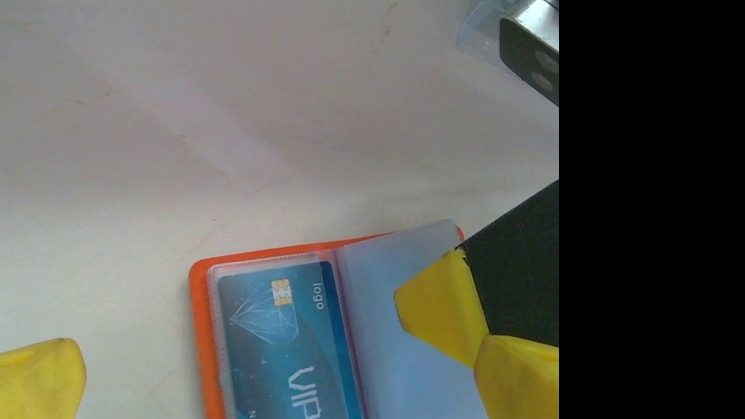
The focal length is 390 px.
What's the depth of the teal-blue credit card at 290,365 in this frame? ~17.0 centimetres
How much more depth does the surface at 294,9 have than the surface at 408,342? ~5.4 centimetres
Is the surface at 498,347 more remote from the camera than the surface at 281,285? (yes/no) no
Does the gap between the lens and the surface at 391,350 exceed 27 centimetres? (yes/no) no
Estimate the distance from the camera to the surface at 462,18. ~25.9 centimetres
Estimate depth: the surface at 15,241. ~16.6 centimetres
